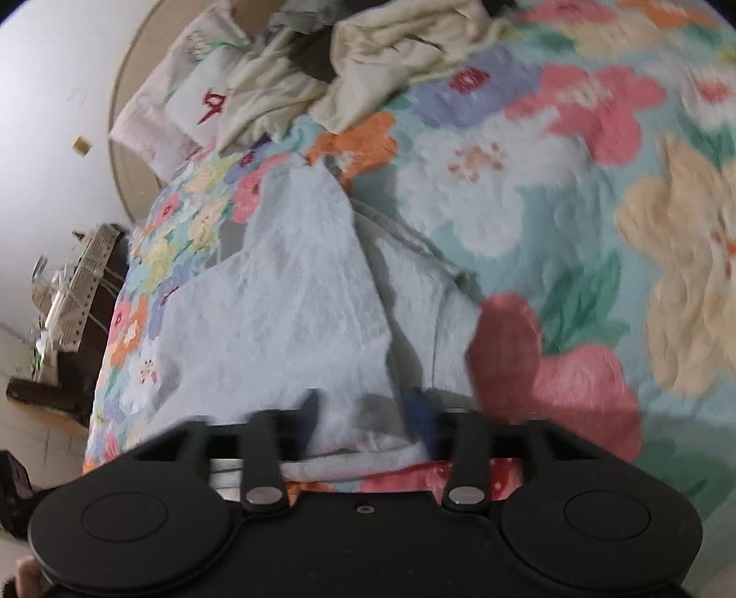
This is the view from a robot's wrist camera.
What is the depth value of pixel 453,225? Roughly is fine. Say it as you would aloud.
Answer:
Twenty-two centimetres
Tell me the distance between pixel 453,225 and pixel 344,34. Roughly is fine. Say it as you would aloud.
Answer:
Forty-two centimetres
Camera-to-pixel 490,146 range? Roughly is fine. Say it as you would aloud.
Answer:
Twenty-three centimetres
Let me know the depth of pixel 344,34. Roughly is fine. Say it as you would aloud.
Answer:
Thirty-nine centimetres
